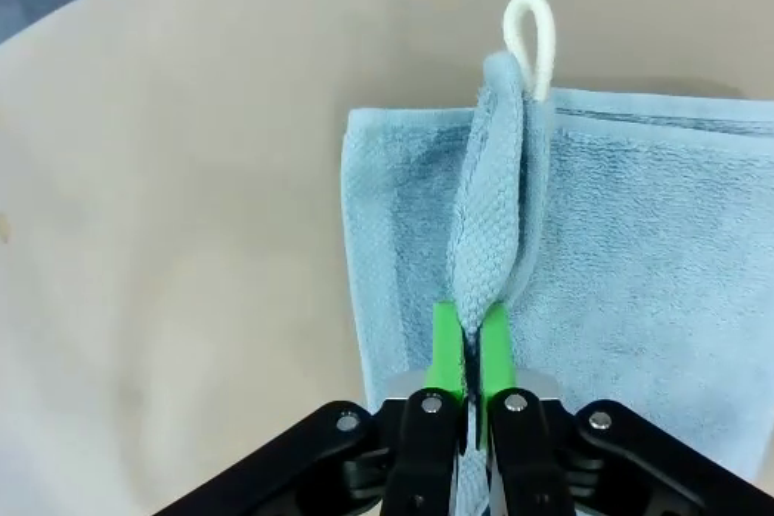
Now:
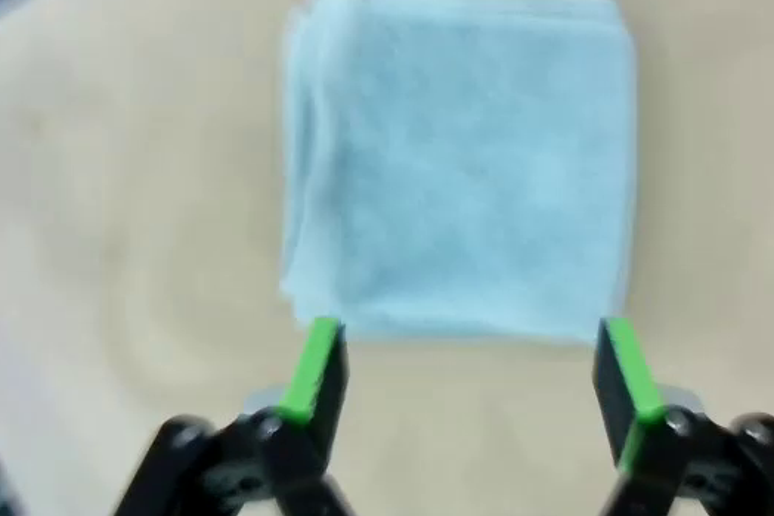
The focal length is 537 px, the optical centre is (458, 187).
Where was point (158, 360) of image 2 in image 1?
hidden
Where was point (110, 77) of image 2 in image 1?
[93, 180]
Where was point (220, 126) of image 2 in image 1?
[254, 259]
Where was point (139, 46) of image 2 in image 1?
[129, 143]
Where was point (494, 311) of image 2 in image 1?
hidden
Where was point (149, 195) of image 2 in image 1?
[164, 334]
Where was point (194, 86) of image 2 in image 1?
[211, 204]
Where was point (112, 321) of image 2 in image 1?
[133, 458]
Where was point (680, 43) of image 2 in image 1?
out of view
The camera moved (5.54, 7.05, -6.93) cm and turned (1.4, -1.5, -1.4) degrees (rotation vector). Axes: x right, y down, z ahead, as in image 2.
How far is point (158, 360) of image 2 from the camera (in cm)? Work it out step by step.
In image 1: hidden, so can't triangulate
Estimated depth ≈ 32.8 cm
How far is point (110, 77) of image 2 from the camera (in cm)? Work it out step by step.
In image 1: (93, 180)
Lens distortion: too large to triangulate
Estimated depth ≈ 29.8 cm
